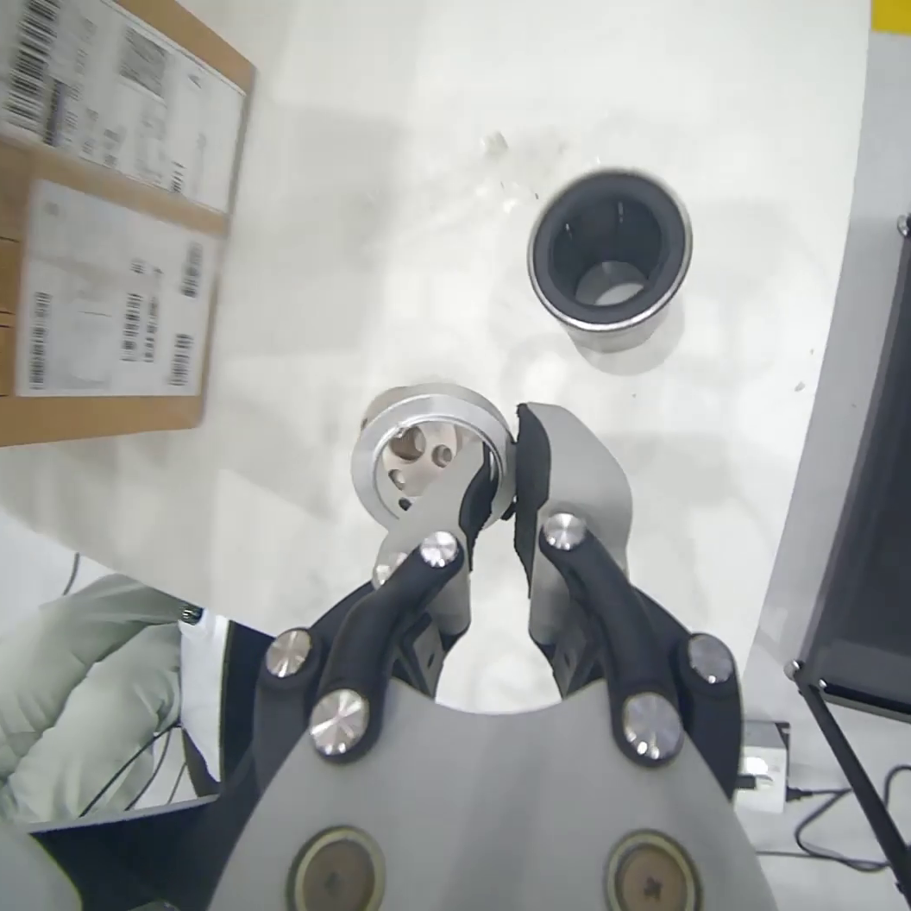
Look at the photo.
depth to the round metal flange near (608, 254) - 17cm
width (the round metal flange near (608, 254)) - 5cm
